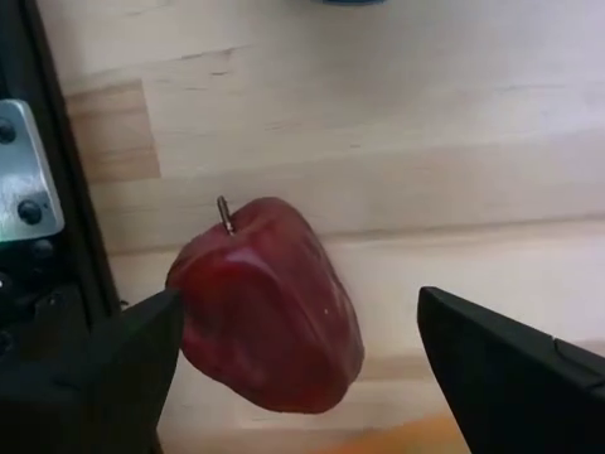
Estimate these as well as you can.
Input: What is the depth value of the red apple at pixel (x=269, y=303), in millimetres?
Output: About 130 mm.
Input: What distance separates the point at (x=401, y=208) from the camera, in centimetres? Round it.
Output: About 17 cm.
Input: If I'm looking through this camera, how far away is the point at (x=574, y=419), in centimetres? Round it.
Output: The depth is 6 cm.
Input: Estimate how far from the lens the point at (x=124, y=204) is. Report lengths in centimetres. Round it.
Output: Depth: 17 cm.
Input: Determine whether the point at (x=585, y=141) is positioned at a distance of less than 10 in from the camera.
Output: yes
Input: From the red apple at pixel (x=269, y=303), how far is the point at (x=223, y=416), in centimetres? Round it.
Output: Roughly 11 cm.
